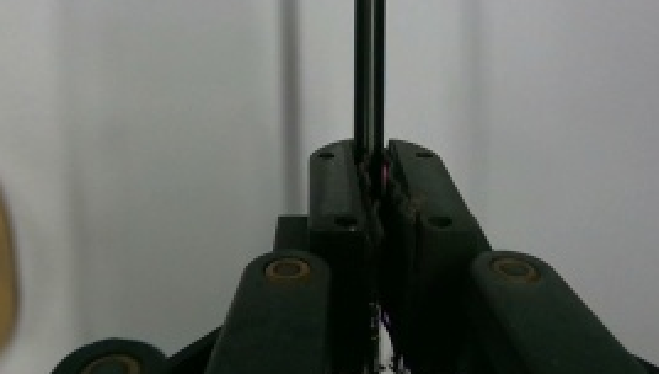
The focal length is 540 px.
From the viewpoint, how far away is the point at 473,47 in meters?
0.174

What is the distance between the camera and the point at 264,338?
6.2 cm

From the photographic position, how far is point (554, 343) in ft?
0.202

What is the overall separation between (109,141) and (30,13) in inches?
2.14

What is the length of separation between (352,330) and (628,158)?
0.436ft

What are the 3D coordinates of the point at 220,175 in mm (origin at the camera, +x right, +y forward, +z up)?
(-38, 185, 4)

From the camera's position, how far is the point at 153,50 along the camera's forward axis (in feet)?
0.601

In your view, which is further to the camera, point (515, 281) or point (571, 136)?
point (571, 136)

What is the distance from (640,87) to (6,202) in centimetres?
22.3

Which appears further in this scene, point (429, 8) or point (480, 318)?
point (429, 8)

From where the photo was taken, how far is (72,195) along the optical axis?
190 millimetres

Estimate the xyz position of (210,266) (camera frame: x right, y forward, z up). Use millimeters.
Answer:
(-42, 188, -28)

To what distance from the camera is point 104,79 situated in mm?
186

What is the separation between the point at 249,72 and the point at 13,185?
9.7 cm

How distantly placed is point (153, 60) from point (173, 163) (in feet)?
0.120

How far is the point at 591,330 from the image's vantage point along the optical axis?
0.208 feet

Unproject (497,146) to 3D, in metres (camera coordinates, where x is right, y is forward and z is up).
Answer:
(0.055, 0.175, 0.013)

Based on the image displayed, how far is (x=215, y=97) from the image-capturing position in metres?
0.183

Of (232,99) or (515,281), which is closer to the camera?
(515,281)

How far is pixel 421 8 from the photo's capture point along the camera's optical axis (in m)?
0.174

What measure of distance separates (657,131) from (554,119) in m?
0.032
